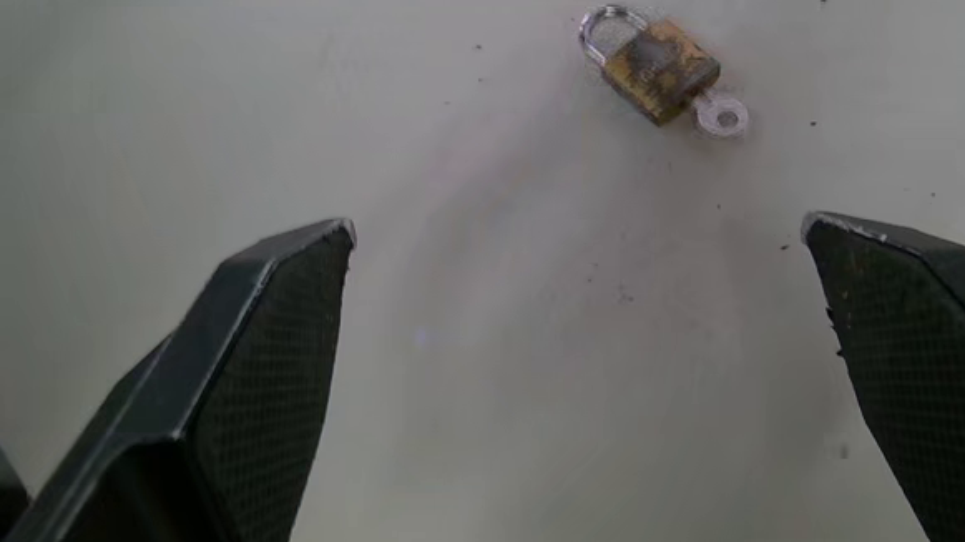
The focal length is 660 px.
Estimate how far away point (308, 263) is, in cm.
8.2
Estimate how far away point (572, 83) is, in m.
0.184
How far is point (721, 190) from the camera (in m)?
0.157
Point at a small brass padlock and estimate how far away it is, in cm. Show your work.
Pixel: (661, 72)
Endpoints: (636, 106), (693, 41)
Size in the image = √((693 - 636)² + (106 - 41)²) = 86 px
True size ≈ 2.3 cm
Distance = focal length · true size / size in the image = 660 · 2.3 / 86 = 17.7 cm
